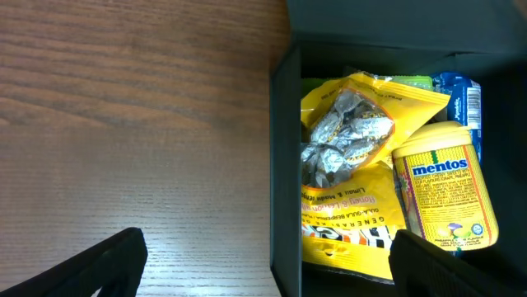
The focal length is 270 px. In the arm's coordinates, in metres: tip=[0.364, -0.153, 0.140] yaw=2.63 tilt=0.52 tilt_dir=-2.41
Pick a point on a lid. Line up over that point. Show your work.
Lid: at (445, 134)
Where the gripper would land: (234, 190)
Error right in the image ≈ 0.148 m
Error up in the image ≈ 0.049 m
Image right, in the arm's axes = (cos(yaw), sin(yaw)) = (cos(2.63), sin(2.63)) = (-0.872, 0.490)
Image up, in the arm's axes = (-sin(yaw), cos(yaw)) = (-0.490, -0.872)
Move = error right × image right + error up × image up = 0.148 × (-0.872, 0.490) + 0.049 × (-0.490, -0.872) = (-0.153, 0.030) m
New position = tip + move = (0.364, -0.153) + (-0.153, 0.030) = (0.211, -0.123) m
Distance to move = √((-0.153)² + 0.030²) = 0.156 m
Lined up before moving (within 0.02 m)? 0.156 ≥ 0.02, so no
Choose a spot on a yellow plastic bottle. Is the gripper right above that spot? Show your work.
Yellow plastic bottle: at (443, 189)
Where the gripper would land: (234, 190)
Error right in the image ≈ 0.144 m
Error up in the image ≈ 0.010 m
Image right, in the arm's axes = (cos(yaw), sin(yaw)) = (cos(2.63), sin(2.63)) = (-0.872, 0.490)
Image up, in the arm's axes = (-sin(yaw), cos(yaw)) = (-0.490, -0.872)
Move = error right × image right + error up × image up = 0.144 × (-0.872, 0.490) + 0.010 × (-0.490, -0.872) = (-0.130, 0.062) m
New position = tip + move = (0.364, -0.153) + (-0.130, 0.062) = (0.234, -0.091) m
Distance to move = √((-0.130)² + 0.062²) = 0.144 m
Lined up (within 0.02 m)? 0.144 ≥ 0.02, so no
